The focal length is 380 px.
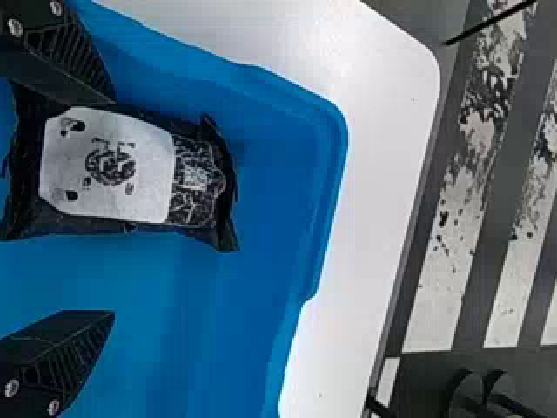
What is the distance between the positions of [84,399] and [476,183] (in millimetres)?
1972

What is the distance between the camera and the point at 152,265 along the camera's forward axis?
0.822 ft

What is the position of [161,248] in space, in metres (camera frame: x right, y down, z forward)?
(-0.081, 0.027, 0.253)

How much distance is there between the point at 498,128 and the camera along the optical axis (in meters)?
1.916

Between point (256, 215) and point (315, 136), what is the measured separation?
6.6 centimetres

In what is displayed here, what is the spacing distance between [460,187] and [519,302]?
1038 millimetres

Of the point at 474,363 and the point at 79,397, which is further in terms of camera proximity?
the point at 474,363

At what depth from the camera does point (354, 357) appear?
38.0 cm

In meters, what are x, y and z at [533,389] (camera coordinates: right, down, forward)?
(1.709, 1.215, 2.648)

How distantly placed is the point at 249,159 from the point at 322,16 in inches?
5.31

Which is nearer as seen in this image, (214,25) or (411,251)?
(214,25)

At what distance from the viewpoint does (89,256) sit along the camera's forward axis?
22.6 centimetres

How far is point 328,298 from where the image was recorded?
1.139ft

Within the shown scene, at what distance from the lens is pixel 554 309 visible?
264.3 centimetres

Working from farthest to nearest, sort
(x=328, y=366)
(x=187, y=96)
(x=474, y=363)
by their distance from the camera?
(x=474, y=363)
(x=328, y=366)
(x=187, y=96)

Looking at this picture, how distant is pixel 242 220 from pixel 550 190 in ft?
8.706

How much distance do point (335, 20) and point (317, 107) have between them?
0.440 ft

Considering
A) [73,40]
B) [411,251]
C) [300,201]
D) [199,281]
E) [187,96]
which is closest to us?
[73,40]

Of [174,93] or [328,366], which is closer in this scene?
[174,93]

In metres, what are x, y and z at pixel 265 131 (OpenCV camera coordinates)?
(-0.009, -0.050, 0.244)

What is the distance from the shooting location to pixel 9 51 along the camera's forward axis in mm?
113

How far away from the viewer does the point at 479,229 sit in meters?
1.959

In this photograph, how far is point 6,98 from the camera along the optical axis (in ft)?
0.614
